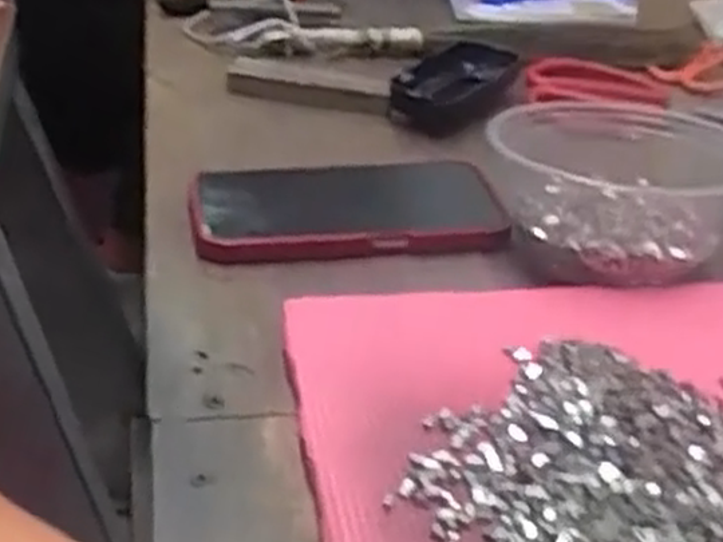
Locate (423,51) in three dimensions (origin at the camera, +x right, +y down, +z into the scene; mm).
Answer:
(45, -160, 749)

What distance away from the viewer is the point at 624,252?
1.598 ft

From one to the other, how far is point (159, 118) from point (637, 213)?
0.316 metres

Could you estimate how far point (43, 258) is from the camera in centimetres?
102.4

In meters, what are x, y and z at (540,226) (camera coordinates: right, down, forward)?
(0.089, -0.021, 0.509)

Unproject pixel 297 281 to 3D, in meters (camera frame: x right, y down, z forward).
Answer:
(-0.032, 0.006, 0.495)

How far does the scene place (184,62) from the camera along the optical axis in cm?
73.0

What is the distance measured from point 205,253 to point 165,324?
5.6 cm

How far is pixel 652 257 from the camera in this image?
1.587 ft

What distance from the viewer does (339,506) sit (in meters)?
0.363

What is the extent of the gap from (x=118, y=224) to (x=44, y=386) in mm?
660

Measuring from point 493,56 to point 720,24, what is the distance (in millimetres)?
228

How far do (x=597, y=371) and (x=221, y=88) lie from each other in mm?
368

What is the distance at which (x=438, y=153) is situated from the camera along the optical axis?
2.001 feet

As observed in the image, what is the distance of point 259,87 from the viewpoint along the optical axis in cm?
68.5

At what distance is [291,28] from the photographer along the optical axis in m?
0.742

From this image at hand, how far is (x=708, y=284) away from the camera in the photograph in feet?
1.650

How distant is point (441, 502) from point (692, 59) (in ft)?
1.690
